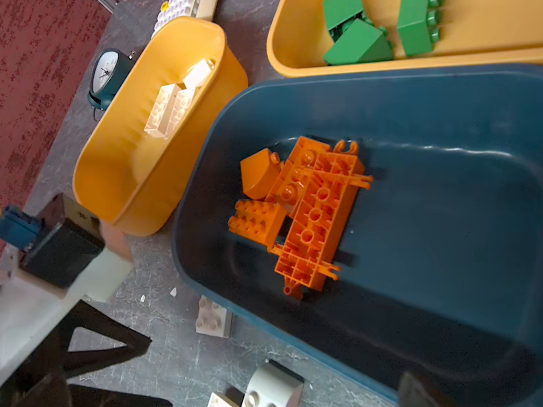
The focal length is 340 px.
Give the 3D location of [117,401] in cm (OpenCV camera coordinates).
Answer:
(-8.9, 10.6, 18.0)

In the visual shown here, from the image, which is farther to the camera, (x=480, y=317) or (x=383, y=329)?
(x=383, y=329)

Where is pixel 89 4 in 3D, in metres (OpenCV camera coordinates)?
(-0.427, -0.435, 0.732)

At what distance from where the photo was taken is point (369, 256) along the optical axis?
0.251 m

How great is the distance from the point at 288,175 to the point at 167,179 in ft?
0.431

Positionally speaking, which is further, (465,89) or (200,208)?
(200,208)

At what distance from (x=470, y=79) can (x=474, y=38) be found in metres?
0.096

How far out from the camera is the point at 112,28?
70.0 centimetres

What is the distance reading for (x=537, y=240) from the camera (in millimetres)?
207

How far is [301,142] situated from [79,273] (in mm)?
209

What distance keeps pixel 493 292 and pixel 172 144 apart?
10.66 inches

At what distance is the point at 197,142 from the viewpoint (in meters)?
0.346

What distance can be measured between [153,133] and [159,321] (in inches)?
8.87

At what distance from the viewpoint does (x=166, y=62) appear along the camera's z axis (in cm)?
43.4

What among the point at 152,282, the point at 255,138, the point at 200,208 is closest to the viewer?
the point at 200,208

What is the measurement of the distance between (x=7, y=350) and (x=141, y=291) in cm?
22.5

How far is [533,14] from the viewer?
0.253 meters

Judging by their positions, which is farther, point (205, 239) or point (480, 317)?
point (205, 239)

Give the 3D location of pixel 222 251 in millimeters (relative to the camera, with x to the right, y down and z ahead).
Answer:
(-48, 42, 308)

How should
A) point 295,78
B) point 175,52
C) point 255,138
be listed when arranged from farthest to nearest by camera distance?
point 175,52, point 255,138, point 295,78

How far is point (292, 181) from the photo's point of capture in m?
0.295

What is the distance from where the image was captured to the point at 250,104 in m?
0.289

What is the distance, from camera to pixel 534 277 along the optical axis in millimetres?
202
